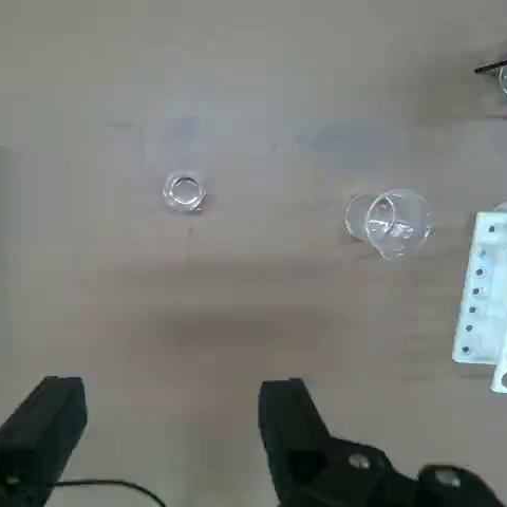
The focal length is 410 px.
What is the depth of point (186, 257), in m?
0.589
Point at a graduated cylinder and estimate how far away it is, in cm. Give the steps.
Pixel: (390, 223)
Edges: (348, 231), (427, 219)
Size in pixels = √((427 - 348)² + (231 - 219)²) = 80 px
Real size ≈ 11.2 cm
Distance from the camera = focal length × real size / size in pixels = 410 × 11.2 / 80 = 57.4 cm
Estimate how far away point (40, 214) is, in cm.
58.6
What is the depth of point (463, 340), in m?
0.591
